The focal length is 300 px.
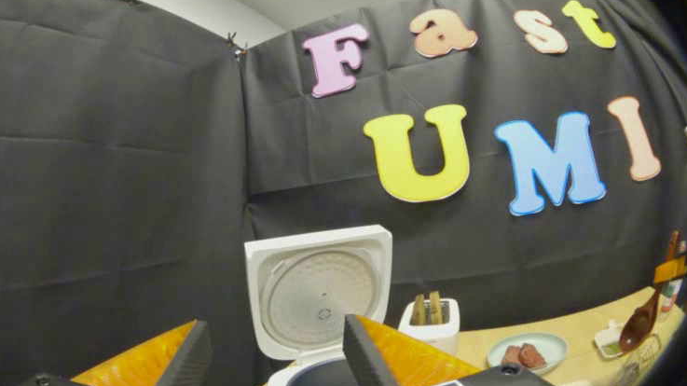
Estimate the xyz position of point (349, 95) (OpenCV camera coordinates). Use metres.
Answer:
(0.035, -0.410, 1.065)

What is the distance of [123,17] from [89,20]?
16.3 centimetres

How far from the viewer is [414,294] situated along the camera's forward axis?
2.963 ft

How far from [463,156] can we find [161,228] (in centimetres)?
97.2

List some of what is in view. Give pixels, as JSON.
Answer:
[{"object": "spoon", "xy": [639, 323]}]

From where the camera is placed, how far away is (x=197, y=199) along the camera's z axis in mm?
944

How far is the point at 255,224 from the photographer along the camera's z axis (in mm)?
1167

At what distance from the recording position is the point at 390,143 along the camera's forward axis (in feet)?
3.189

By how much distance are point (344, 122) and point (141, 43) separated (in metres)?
0.832

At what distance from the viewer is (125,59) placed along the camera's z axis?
0.697 meters

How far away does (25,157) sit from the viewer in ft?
1.279

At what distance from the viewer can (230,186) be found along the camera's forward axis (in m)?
1.122

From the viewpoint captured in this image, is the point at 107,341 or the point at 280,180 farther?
the point at 280,180

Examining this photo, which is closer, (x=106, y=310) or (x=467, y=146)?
(x=106, y=310)

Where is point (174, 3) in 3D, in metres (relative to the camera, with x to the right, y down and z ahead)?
(-1.144, -1.659, 1.539)

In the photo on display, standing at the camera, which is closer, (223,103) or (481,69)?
(481,69)

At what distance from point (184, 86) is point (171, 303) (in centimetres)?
90.5

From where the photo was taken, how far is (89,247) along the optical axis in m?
0.542
